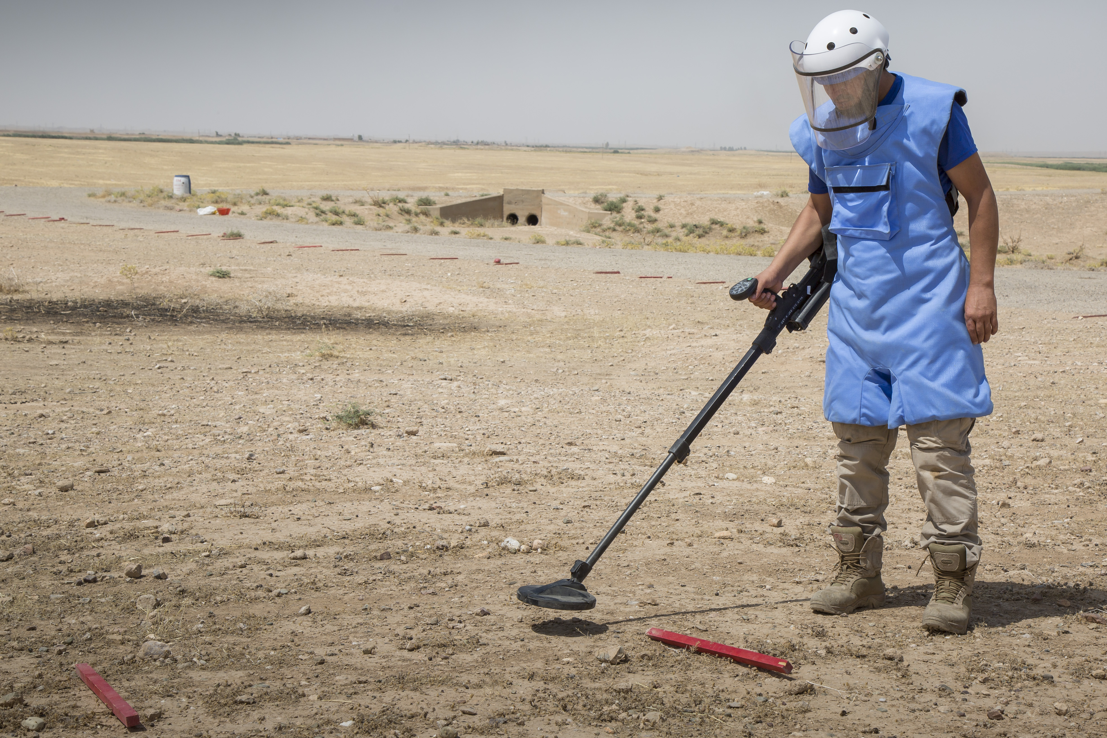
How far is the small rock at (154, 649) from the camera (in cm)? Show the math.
Edges: (137, 653), (171, 652)
True size ≈ 11.2 cm
Size in the image = √((171 - 137)² + (653 - 652)²) = 34 px
Focal length ≈ 930 px
Depth = focal length · true size / size in the image = 930 · 11.2 / 34 = 306.4 cm
